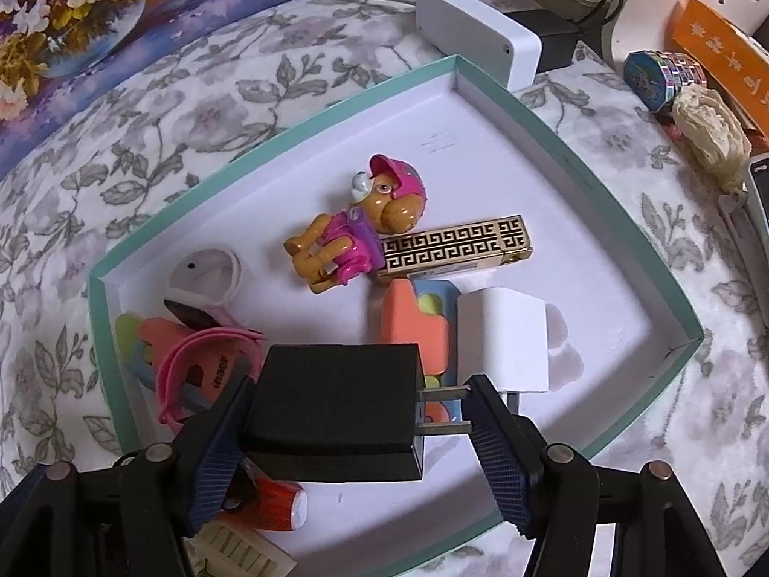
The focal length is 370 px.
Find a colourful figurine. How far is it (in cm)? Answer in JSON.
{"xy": [386, 196], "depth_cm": 17.3}
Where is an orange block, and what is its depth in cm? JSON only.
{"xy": [403, 322], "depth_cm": 16.2}
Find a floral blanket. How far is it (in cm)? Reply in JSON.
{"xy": [114, 177], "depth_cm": 27.4}
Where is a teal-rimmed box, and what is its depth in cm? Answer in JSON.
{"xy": [608, 207], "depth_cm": 16.3}
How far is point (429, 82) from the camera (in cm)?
22.2
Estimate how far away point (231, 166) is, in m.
0.21
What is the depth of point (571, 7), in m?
0.28
